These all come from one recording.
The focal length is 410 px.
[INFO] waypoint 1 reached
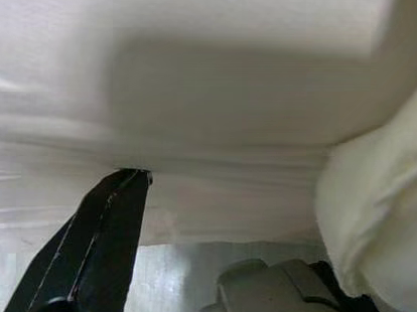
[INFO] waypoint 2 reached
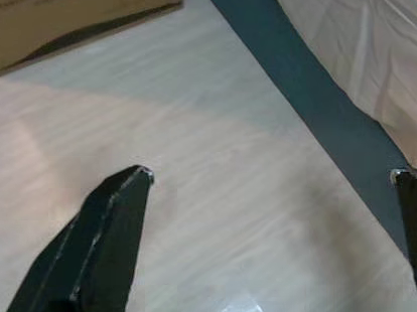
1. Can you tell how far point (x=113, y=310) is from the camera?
around 86 mm
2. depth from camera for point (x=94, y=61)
around 875 mm
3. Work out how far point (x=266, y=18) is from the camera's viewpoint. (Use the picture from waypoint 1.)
around 60 mm
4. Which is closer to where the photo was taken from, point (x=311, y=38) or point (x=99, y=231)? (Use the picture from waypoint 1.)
point (x=311, y=38)
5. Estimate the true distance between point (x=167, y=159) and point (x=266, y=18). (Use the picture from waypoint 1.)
around 48 mm
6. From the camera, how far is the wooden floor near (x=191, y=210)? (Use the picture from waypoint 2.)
around 765 mm
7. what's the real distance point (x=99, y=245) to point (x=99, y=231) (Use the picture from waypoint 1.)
around 3 mm
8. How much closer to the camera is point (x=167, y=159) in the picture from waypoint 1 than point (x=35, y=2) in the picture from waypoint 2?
625 mm
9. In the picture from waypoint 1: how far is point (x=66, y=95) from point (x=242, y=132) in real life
around 34 mm
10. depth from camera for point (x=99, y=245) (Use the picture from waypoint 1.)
around 82 mm
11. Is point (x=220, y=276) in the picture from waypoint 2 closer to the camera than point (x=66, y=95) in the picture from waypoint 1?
nope
